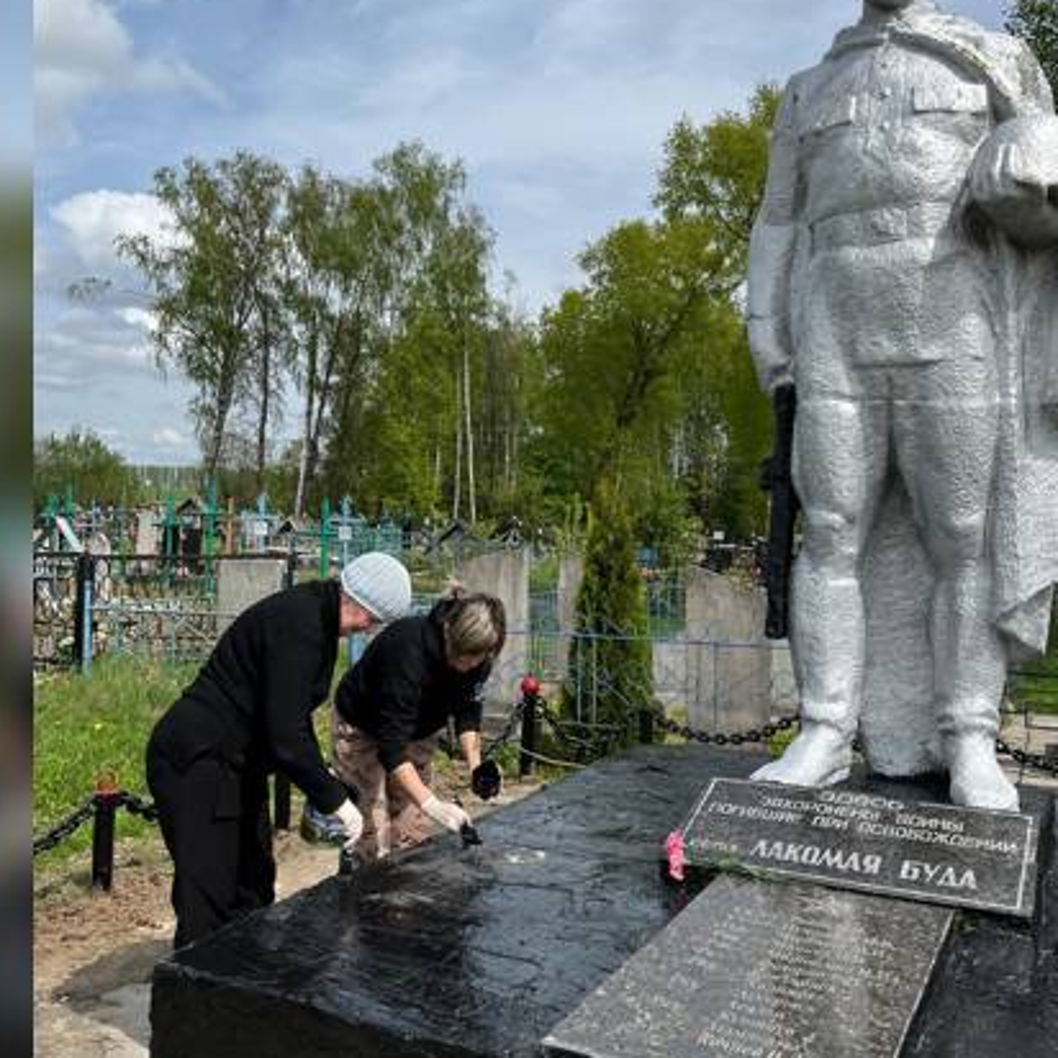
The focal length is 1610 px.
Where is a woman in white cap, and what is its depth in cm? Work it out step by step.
Location: (258, 738)
Edges: (178, 948), (353, 558)
Size in the image = √((353 − 178)² + (948 − 558)²) = 427 px
Real size ≈ 118.0 cm
Distance from the camera = focal length × real size ÷ size in the image = 1610 × 118.0 ÷ 427 = 444.9 cm
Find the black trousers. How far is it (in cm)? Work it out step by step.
Location: (214, 841)
Edges: (206, 753), (224, 925)
Size in the image = √((224 − 206)² + (925 − 753)²) = 173 px
Real size ≈ 47.3 cm
Distance from the camera = focal length × real size ÷ size in the image = 1610 × 47.3 ÷ 173 = 440.2 cm
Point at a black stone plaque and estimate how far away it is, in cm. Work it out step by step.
Location: (769, 1002)
Edges: (548, 1041), (930, 977)
Size in the image = √((930 − 548)² + (1041 − 977)²) = 387 px
Real size ≈ 80.6 cm
Distance from the camera = focal length × real size ÷ size in the image = 1610 × 80.6 ÷ 387 = 335.3 cm
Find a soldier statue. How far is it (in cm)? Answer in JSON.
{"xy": [923, 371], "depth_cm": 476.9}
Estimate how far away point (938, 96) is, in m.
4.690
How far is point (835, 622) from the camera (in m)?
4.962
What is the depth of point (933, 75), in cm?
471.8
